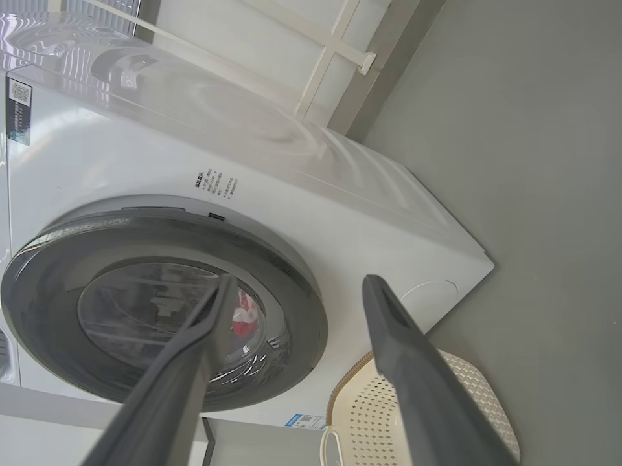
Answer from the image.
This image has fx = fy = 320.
Q1. Which has the larger distance to the camera, the surface at [105, 296] or the surface at [218, 169]?
A1. surface at [105, 296]

Q2. Is the surface at [467, 63] more distant from the camera than 180cm? Yes or no?
A2. No.

Q3. I need the actual distance from the surface at [2, 166] to the surface at [574, 264], not the on-screen one. I need it in centimeters. Leave out the unit.
A3. 72.9

Q4. What's the range from the camera to the surface at [355, 103]? I need it in centimeters. Leave out the unit.
A4. 118.7

